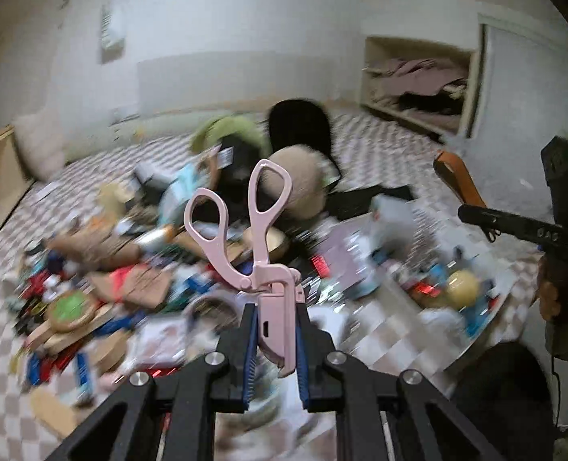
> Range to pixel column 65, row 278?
Approx. 337 millimetres.
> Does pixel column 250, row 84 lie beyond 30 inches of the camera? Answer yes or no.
Yes.
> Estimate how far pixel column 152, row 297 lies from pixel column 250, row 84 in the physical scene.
Approx. 1261 millimetres.
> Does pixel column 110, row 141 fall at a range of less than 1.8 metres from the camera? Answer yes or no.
Yes.
